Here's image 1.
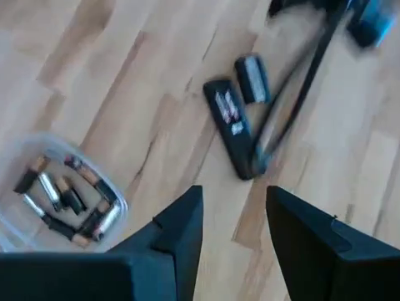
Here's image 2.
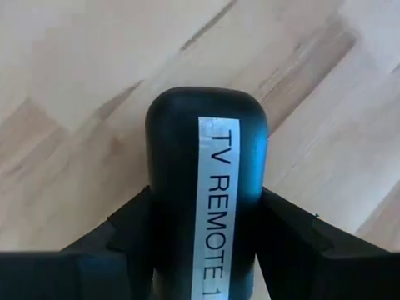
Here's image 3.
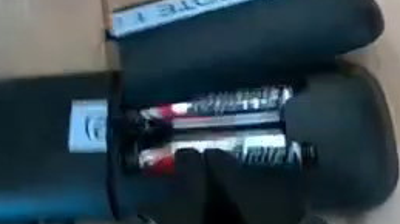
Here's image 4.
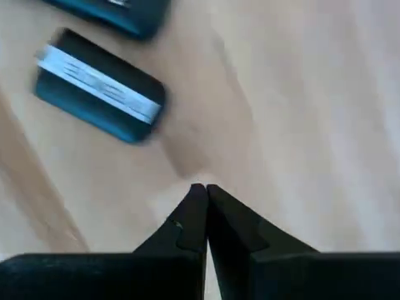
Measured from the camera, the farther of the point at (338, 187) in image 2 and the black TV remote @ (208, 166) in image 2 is the point at (338, 187) in image 2.
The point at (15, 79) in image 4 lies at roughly 14.1 cm from the camera.
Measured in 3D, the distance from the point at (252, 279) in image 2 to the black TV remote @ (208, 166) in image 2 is 3.5 cm.
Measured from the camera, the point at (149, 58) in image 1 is 36.5 cm away.
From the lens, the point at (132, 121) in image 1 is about 35.0 cm away.
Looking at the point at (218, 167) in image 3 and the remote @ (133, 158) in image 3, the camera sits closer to the point at (218, 167) in image 3.
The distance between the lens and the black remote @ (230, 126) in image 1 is 34.3 cm.
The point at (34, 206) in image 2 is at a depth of 10.5 cm.
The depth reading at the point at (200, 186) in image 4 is 10.3 cm.
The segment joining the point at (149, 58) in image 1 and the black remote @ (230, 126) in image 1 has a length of 14.3 cm.
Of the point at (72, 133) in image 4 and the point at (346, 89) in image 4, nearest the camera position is the point at (72, 133) in image 4.
